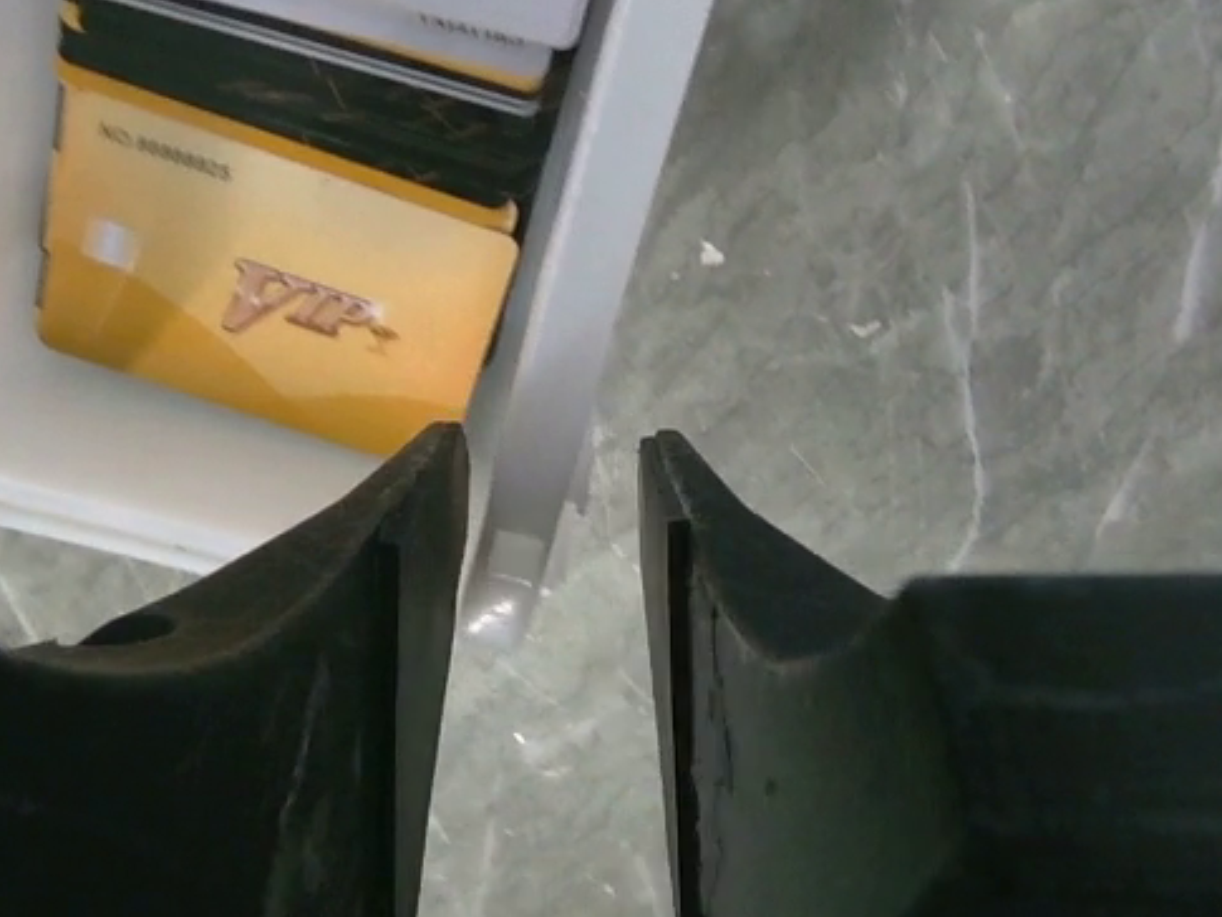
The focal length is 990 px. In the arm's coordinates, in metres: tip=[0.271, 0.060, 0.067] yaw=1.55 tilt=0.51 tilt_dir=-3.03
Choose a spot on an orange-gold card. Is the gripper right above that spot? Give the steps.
Orange-gold card: at (233, 270)
Going straight down, the gripper lands at: (570, 437)
Error right in the image ≈ -0.064 m
Error up in the image ≈ 0.013 m
Image right, in the arm's axes = (cos(yaw), sin(yaw)) = (cos(1.55), sin(1.55)) = (0.021, 1.000)
Image up, in the arm's axes = (-sin(yaw), cos(yaw)) = (-1.000, 0.021)
Move = error right × image right + error up × image up = -0.064 × (0.021, 1.000) + 0.013 × (-1.000, 0.021) = (-0.014, -0.064) m
Target = tip + move = (0.271, 0.060) + (-0.014, -0.064) = (0.257, -0.004) m
Distance to move = √((-0.014)² + (-0.064)²) = 0.066 m
Lined up (within 0.02 m)? 0.066 ≥ 0.02, so no
